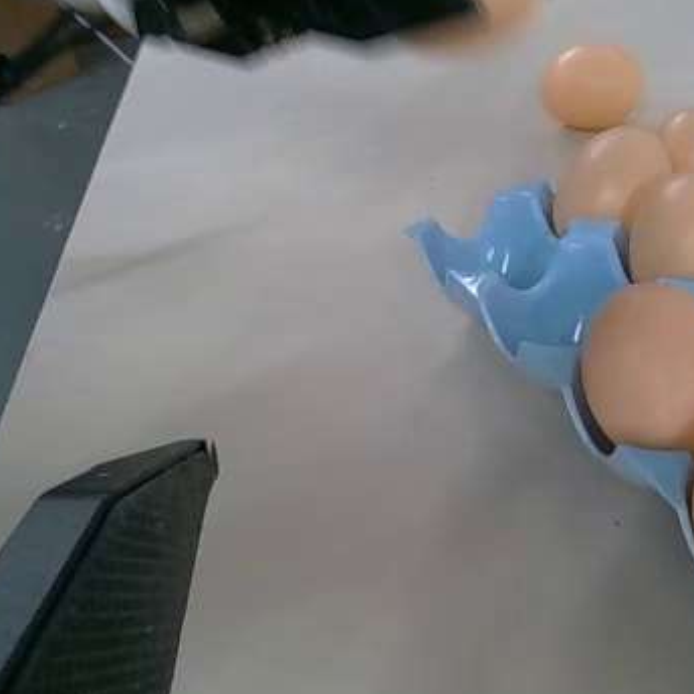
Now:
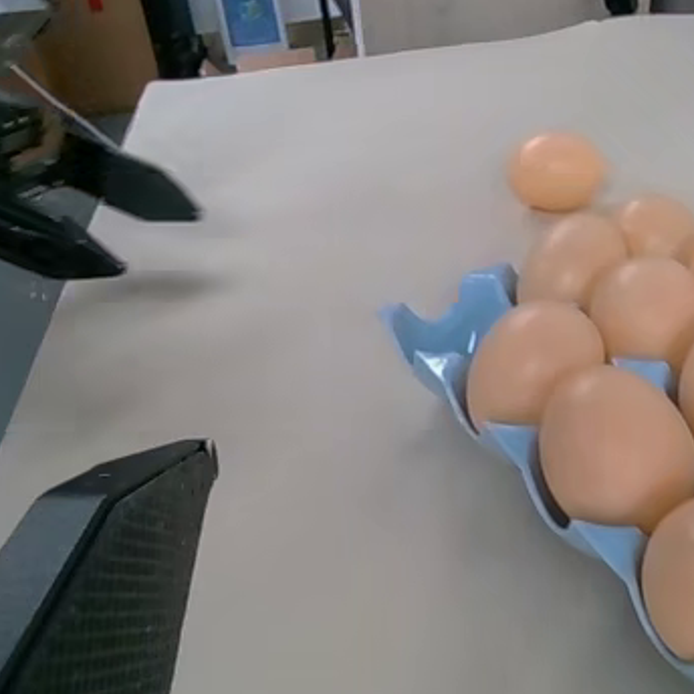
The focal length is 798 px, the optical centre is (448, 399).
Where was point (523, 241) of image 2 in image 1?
[560, 157]
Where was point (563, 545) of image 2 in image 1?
[608, 471]
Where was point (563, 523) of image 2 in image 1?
[608, 449]
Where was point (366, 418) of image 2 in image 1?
[395, 340]
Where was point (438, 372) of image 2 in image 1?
[473, 290]
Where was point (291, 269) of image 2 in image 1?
[314, 187]
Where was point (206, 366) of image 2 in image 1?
[229, 286]
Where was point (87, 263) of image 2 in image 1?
moved
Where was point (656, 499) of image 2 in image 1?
out of view
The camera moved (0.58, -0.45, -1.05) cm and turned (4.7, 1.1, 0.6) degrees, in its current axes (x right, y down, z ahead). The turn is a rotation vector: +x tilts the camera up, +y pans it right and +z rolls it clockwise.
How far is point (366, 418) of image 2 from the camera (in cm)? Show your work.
Same point in image 1: (395, 340)
Lens distortion: small
Corrected for the turn = (395, 340) rotated by (-4.7, -1.1, -0.6) degrees = (379, 406)
Parallax in x = 379 - 366 = 13 px
Pixels from centre = 379 - 448 = -69 px
Depth = (focal length * move right - pixels from centre * move ahead) / parallax = (798 * 0.58 - (-69) * (-1.05)) / 13 = (462.84 - 72.45) / 13 = 390.39 / 13 = 30.0 cm
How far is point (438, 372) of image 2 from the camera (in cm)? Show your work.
Same point in image 1: (473, 290)
Lens distortion: small
Corrected for the turn = (473, 290) rotated by (-4.7, -1.1, -0.6) degrees = (457, 356)
Parallax in x = 457 - 438 = 19 px
Pixels from centre = 457 - 448 = 9 px
Depth = (focal length * move right - pixels from centre * move ahead) / parallax = (798 * 0.58 - 9 * (-1.05)) / 19 = (462.84 - (-9.45)) / 19 = 472.29 / 19 = 24.9 cm
